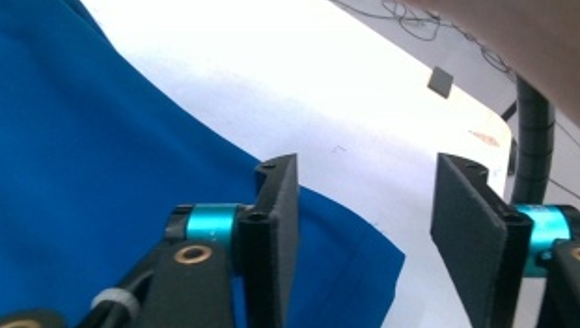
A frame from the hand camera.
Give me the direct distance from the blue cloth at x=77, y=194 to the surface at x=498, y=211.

I get 5.5 inches.

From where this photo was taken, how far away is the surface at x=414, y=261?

About 7.2 inches.

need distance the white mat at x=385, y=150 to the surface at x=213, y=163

Around 4.1 inches.

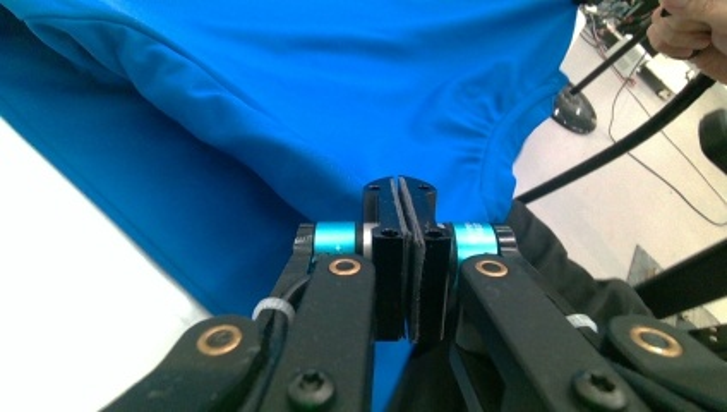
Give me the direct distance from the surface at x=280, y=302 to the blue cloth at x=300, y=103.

I get 5.5 inches.

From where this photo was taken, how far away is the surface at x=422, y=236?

About 3.3 inches.

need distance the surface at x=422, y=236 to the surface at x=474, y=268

Around 0.5 inches.

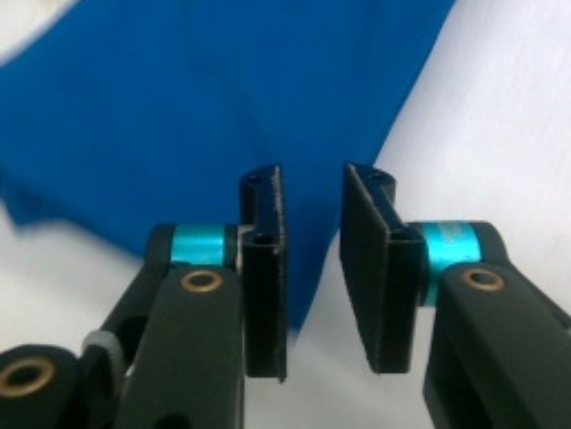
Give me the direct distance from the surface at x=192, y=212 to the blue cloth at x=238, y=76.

I get 2.2 inches.

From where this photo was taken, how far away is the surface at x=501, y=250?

About 3.2 inches.

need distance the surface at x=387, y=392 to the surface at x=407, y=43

Around 4.5 inches.

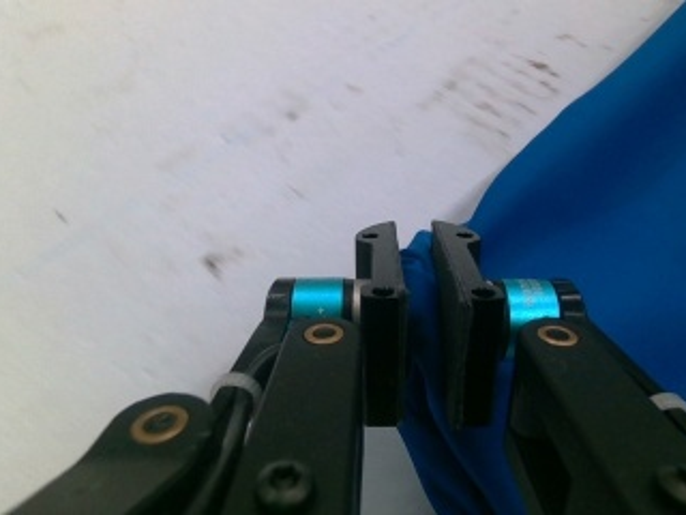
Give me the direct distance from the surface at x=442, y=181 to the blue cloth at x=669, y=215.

I get 3.4 inches.

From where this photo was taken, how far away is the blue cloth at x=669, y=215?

About 6.6 inches.

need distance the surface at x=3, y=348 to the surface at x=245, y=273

Around 2.9 inches.

